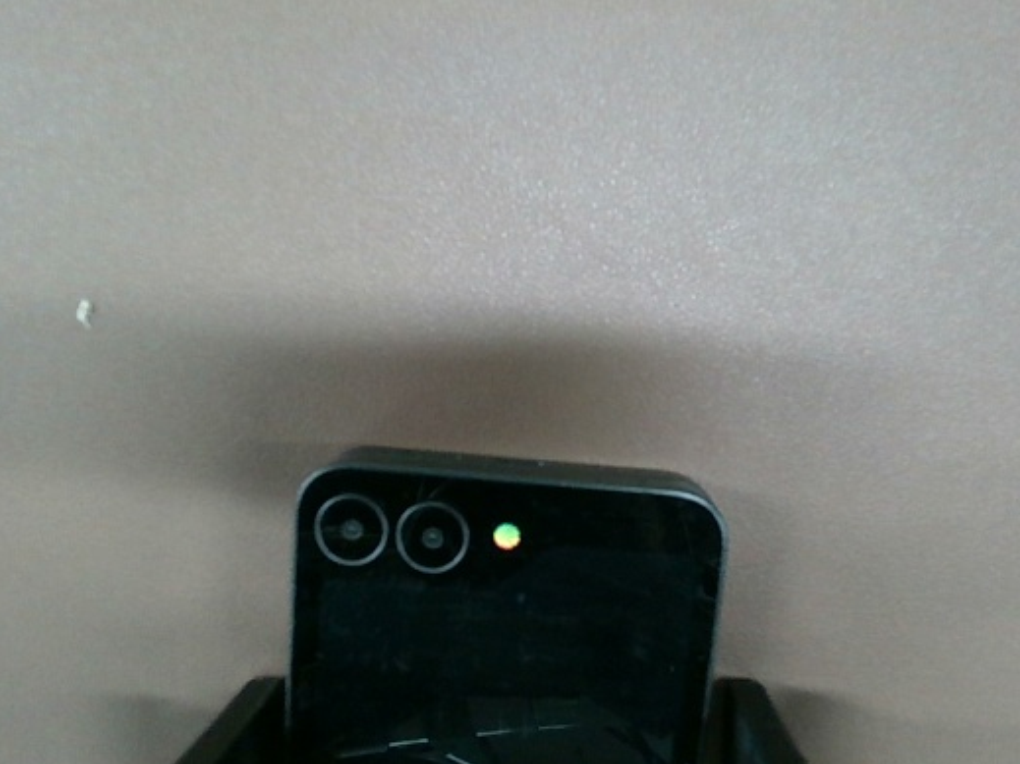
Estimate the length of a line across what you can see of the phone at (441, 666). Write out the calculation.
Physical span ≈ 7.0 cm
Edge pixels: (292, 659), (708, 681)
Span in the image = √((708 − 292)² + (681 − 659)²) = 417 px
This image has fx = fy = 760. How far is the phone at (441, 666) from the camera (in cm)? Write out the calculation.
Depth = focal length × physical span ÷ span in the image = 760 × 7.0 ÷ 417 = 12.8 cm
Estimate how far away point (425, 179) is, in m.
0.128
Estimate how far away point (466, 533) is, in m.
0.125
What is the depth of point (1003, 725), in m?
0.143
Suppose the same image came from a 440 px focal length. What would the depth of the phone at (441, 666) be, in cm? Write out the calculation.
Depth = focal length × physical span ÷ span in the image = 440 × 7.0 ÷ 417 = 7.4 cm
